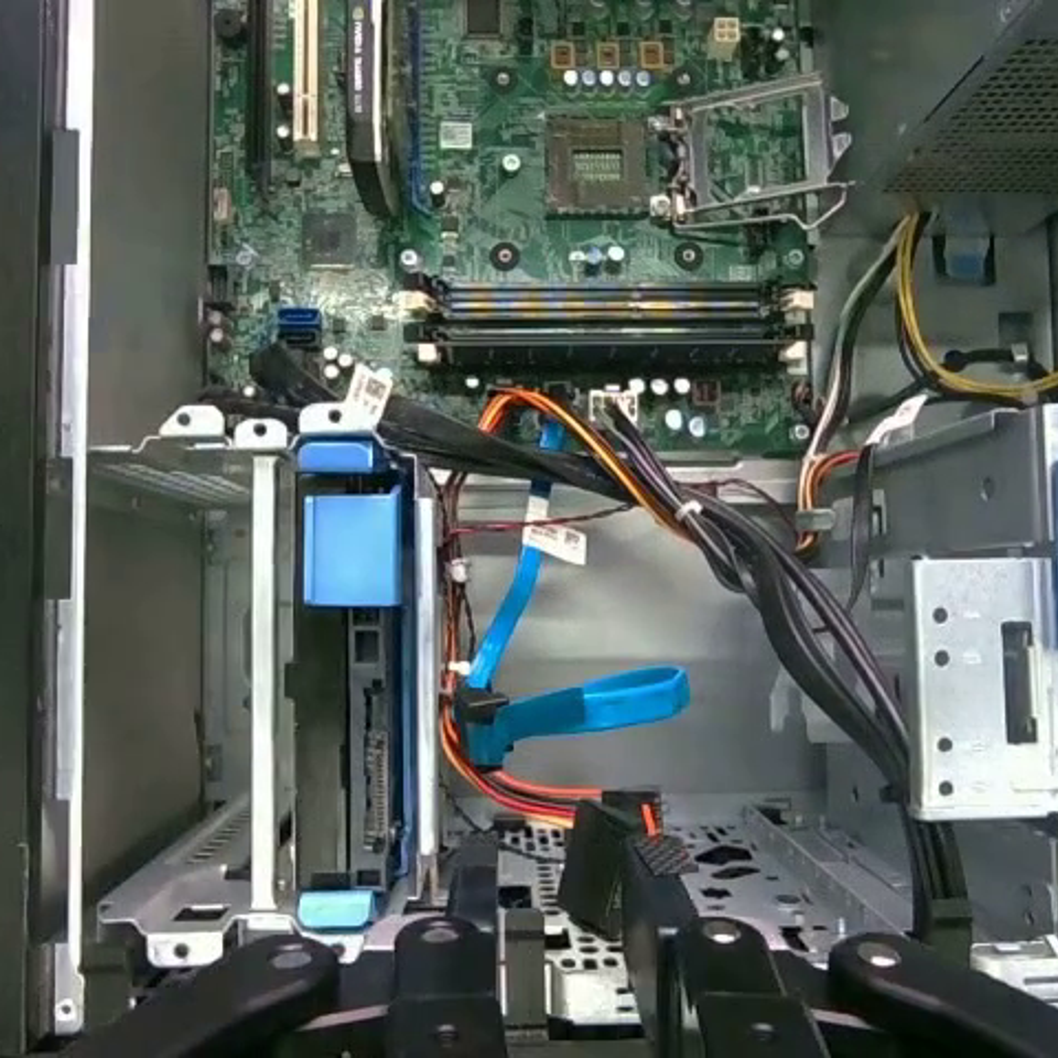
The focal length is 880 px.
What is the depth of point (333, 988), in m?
0.106
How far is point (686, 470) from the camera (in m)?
0.357
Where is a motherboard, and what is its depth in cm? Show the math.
Pixel: (560, 197)
Edges: (212, 210), (811, 230)
Apparent size = sqrt((811 - 212)^2 + (230 - 210)^2) = 599 px
Actual size ≈ 24.2 cm
Depth = focal length * actual size / apparent size = 880 * 24.2 / 599 = 35.6 cm
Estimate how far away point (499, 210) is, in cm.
35.5
